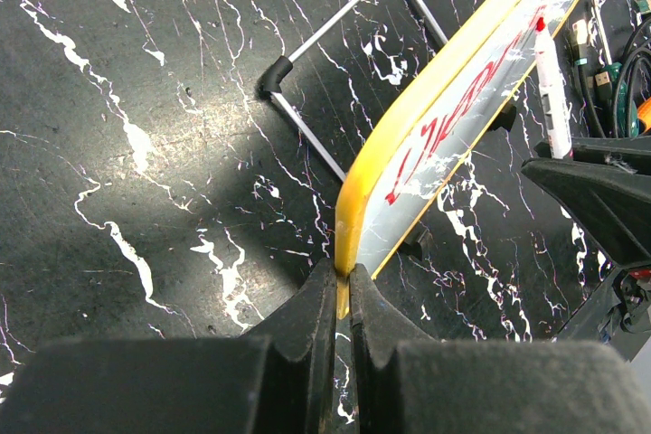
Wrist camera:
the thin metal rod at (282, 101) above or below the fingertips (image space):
above
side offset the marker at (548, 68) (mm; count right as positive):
94
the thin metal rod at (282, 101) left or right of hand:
left
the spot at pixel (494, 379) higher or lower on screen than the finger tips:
lower
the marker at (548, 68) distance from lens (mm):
177
